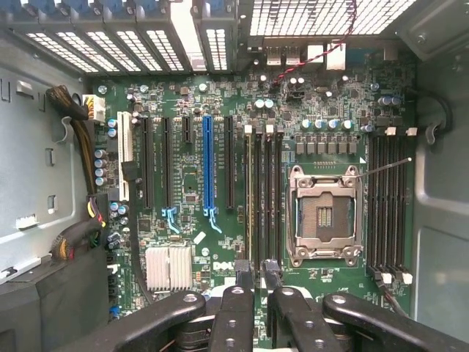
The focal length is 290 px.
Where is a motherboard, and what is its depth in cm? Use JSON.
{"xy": [210, 215], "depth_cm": 29.1}
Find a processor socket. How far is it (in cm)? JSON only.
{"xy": [325, 207], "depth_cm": 29.0}
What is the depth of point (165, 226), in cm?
29.5
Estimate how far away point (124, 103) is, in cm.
28.8
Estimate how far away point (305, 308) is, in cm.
9.4
